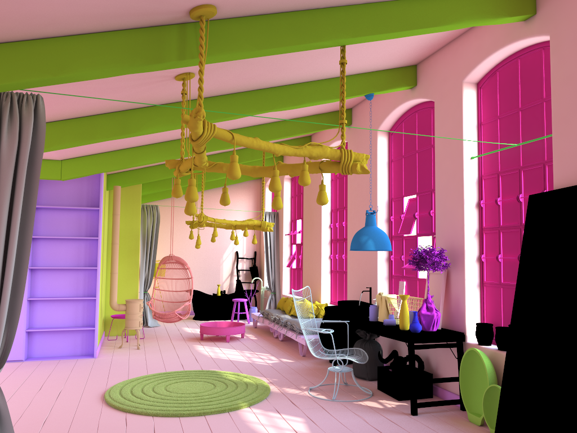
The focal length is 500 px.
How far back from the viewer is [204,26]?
3650 millimetres

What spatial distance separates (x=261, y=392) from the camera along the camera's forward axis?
5732 mm

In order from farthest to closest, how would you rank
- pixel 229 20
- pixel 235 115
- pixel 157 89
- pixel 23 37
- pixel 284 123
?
pixel 284 123 > pixel 235 115 > pixel 157 89 > pixel 229 20 > pixel 23 37

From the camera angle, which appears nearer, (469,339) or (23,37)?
(23,37)

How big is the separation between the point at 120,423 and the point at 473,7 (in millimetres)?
5004

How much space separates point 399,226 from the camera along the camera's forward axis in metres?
7.11

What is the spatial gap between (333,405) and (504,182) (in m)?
2.99

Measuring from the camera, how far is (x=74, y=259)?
7983 millimetres

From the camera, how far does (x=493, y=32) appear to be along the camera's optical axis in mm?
5123

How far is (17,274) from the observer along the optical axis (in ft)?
11.6

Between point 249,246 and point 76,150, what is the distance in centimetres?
784

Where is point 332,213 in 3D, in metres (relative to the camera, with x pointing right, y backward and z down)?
(0.86, -9.69, -0.16)

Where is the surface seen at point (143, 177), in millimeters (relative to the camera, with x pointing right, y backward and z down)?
(-2711, -9336, -839)

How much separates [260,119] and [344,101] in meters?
3.66

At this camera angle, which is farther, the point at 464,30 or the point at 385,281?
the point at 385,281

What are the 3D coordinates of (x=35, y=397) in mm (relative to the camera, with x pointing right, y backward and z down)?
(-2847, -5630, 1970)

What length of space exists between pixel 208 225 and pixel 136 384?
451cm

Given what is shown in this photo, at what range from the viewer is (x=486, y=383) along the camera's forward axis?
5.01 metres

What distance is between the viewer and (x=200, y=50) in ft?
11.4

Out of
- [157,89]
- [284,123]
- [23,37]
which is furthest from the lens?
[284,123]

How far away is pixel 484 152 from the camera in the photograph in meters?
5.53

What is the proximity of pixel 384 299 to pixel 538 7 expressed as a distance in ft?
11.6

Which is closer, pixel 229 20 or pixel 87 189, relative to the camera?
pixel 229 20
